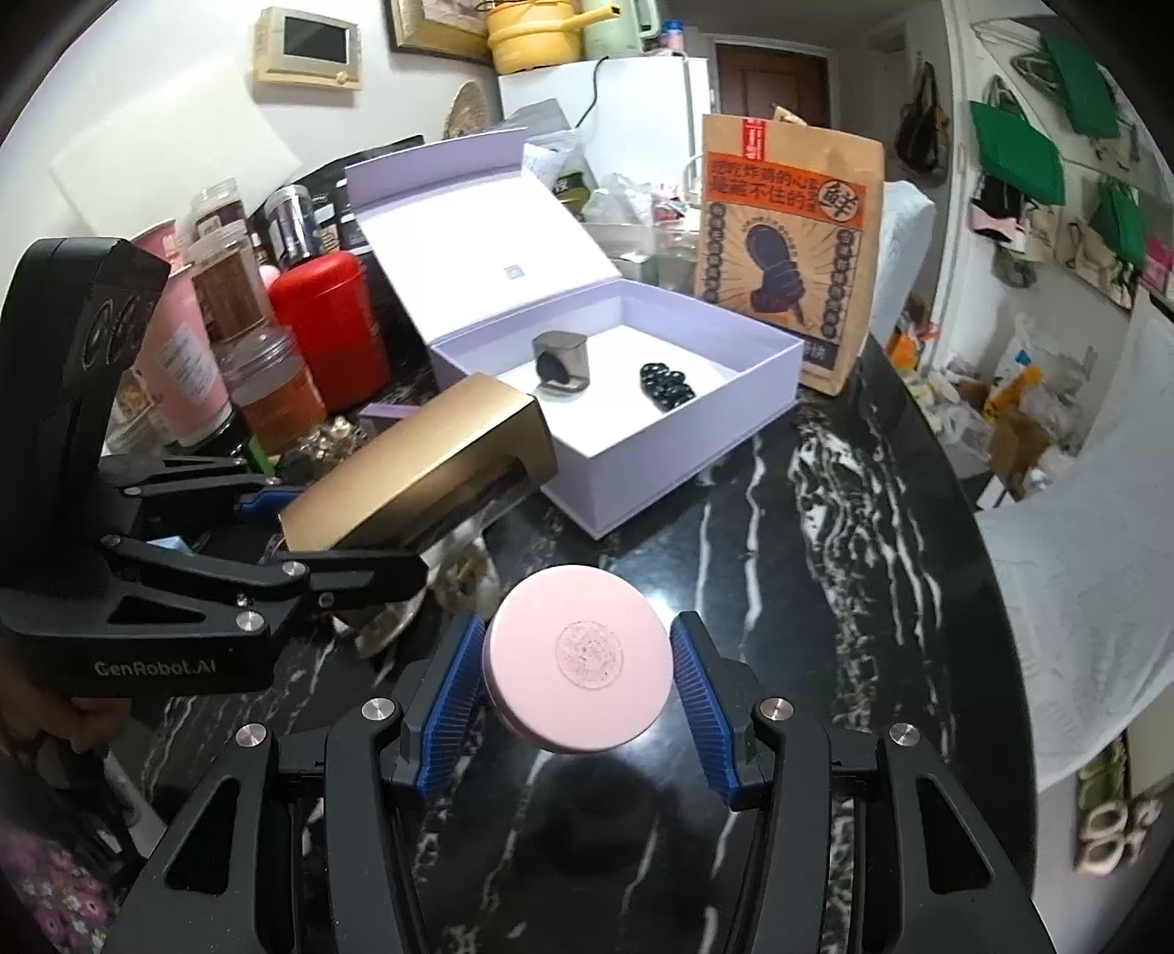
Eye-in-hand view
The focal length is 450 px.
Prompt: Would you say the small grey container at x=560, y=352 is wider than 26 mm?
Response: Yes

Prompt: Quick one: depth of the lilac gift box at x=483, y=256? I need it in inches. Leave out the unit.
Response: 15.6

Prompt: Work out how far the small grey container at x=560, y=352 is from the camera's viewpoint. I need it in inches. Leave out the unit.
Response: 13.8

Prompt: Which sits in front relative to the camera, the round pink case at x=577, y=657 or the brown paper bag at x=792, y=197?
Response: round pink case

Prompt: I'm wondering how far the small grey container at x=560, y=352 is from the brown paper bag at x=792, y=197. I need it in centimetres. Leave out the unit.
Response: 23.4

